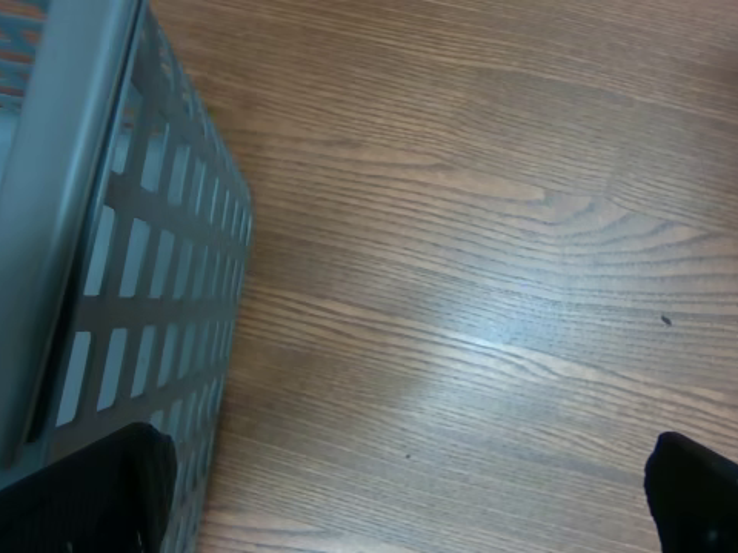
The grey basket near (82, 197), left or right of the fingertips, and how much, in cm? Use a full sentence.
To be in line with the grey basket near (82, 197), the fingertips should slide 6.9 centimetres to the left.
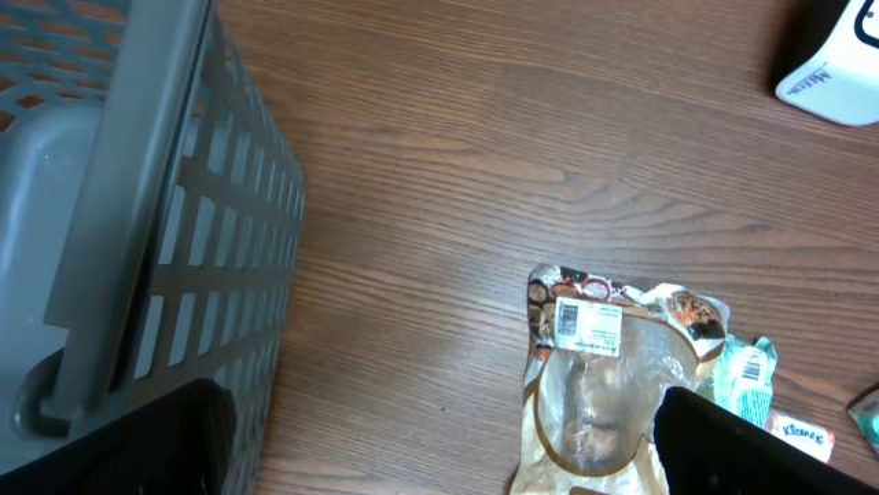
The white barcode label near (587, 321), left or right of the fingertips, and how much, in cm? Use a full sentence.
To be in line with the white barcode label near (587, 321), the fingertips should slide 11.1 centimetres to the right.
